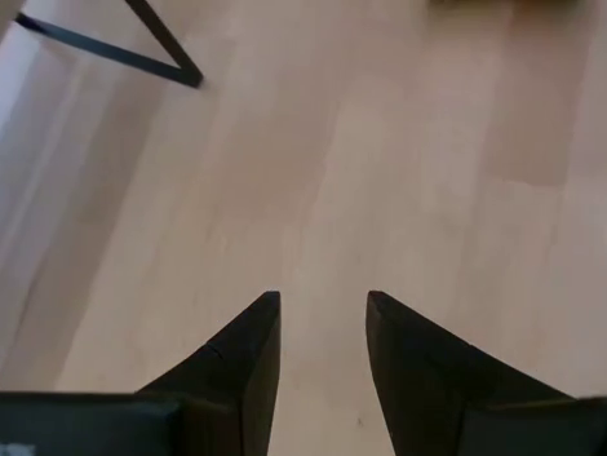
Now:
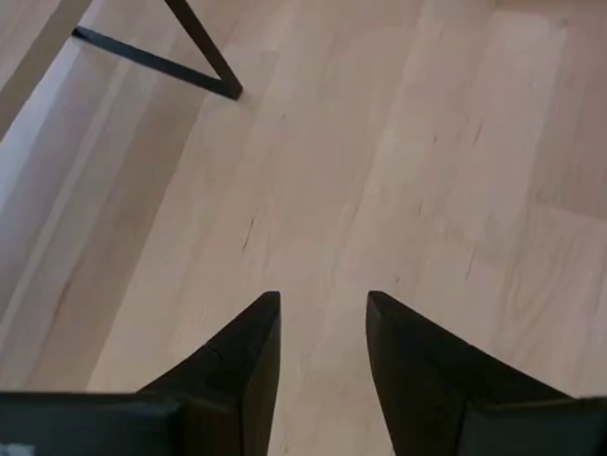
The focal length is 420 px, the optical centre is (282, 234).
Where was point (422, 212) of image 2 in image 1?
[381, 191]
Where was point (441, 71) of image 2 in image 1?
[395, 53]
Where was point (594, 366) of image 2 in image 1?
[546, 330]
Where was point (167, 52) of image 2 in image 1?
[129, 44]
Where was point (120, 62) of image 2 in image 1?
[82, 56]
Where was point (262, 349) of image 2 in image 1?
on the gripper
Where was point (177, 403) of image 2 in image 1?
on the gripper
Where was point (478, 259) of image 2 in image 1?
[435, 233]
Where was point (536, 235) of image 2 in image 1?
[489, 208]
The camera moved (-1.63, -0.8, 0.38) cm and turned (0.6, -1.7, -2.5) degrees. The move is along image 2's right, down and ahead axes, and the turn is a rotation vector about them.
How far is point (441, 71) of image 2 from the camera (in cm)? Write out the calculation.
Match in image 1: (395, 53)
Lens distortion: small
Corrected for the turn = (395, 53) rotated by (-0.6, 1.7, 2.5) degrees = (416, 62)
Parallax in x = 416 - 441 = -25 px
Pixels from centre = 416 - 282 = 134 px
Depth = (focal length * move right - pixels from centre * move ahead) / parallax = (420 * (-1.63) - 134 * 0.38) / (-25) = (-684.6 - 50.92) / (-25) = -735.52 / (-25) = 29.4 cm
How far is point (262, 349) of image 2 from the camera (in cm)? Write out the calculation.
Match in image 1: it moves with the camera, so can't triangulate
Depth: about 7.3 cm
